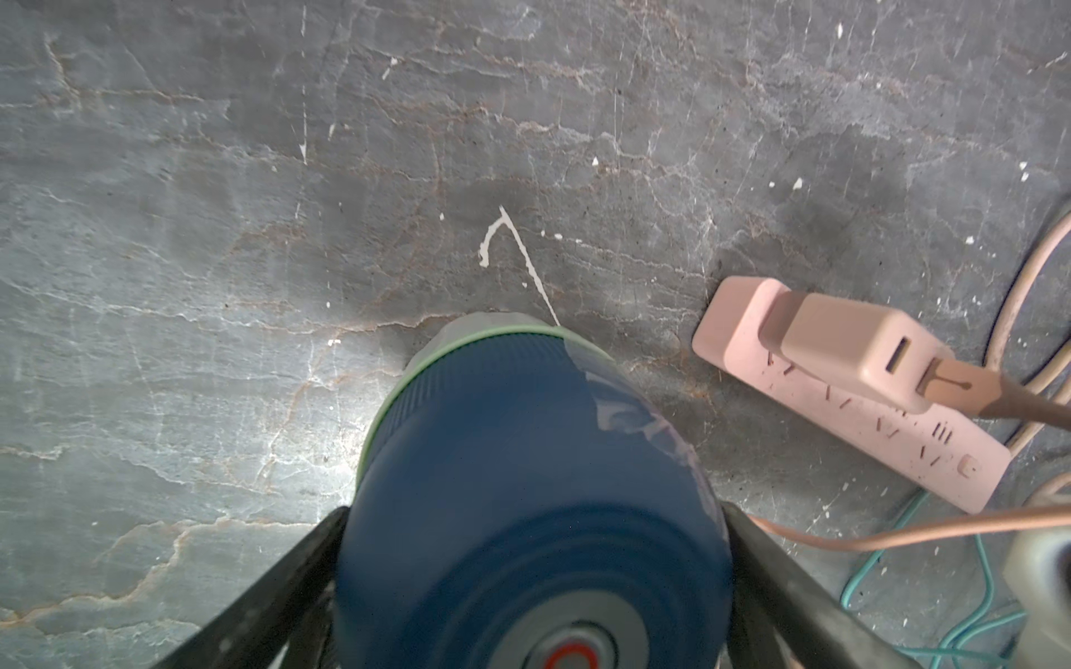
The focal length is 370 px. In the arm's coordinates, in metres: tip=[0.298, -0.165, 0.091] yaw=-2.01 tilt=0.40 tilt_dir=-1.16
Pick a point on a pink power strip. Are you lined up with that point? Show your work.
Pink power strip: at (935, 447)
Spot straight below the gripper: (534, 531)
Gap right in the picture ≈ 0.247 m
Gap up in the picture ≈ -0.036 m, ignoring height (the point only appears above the landing spot because of the viewpoint)
Picture right, in the arm's axes = (cos(yaw), sin(yaw)) = (cos(-2.01), sin(-2.01)) = (-0.425, -0.905)
Picture up, in the arm's axes = (-sin(yaw), cos(yaw)) = (0.905, -0.425)
Move = gap right × picture right + gap up × picture up = 0.247 × (-0.425, -0.905) + (-0.036) × (0.905, -0.425) = (-0.138, -0.208) m
Target = tip + move = (0.298, -0.165) + (-0.138, -0.208) = (0.160, -0.373) m
Distance to move = √((-0.138)² + (-0.208)²) = 0.250 m
Lined up (within 0.02 m)? 0.250 ≥ 0.02, so no
